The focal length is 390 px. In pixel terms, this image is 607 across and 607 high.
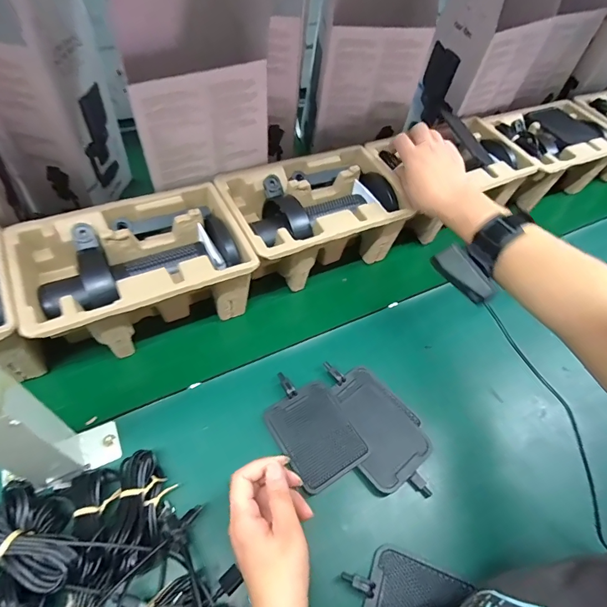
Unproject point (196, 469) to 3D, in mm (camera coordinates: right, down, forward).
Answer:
(-109, 170, 401)

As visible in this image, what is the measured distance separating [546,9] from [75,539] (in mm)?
930

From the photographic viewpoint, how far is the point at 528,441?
17.83 inches

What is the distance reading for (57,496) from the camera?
34.5 cm

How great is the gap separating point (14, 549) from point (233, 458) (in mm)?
194

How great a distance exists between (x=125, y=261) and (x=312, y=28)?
1.537 ft

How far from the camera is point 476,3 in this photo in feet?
1.82

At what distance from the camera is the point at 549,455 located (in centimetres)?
43.7

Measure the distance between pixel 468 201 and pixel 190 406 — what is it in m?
0.38

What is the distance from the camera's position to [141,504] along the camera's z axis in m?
0.34

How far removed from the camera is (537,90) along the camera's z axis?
2.418 feet

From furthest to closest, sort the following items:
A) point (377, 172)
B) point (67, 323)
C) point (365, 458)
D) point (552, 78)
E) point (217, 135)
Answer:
point (552, 78) → point (377, 172) → point (217, 135) → point (365, 458) → point (67, 323)

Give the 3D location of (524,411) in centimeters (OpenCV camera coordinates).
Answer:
(25.8, 12.6, 45.7)

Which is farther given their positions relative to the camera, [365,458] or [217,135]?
[217,135]

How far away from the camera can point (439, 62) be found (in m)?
0.64

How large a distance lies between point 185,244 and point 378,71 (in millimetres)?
368

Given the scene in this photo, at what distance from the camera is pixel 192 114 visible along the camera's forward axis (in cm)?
42.2

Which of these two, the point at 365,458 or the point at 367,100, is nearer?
the point at 365,458

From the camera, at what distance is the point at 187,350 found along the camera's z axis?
48.7cm

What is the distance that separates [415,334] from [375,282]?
4.08 inches

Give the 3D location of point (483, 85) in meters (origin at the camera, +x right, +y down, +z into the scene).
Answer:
(0.285, -0.345, 0.622)

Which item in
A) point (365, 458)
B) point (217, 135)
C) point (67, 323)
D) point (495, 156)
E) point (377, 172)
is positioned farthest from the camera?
point (495, 156)

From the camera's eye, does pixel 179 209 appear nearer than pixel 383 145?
Yes
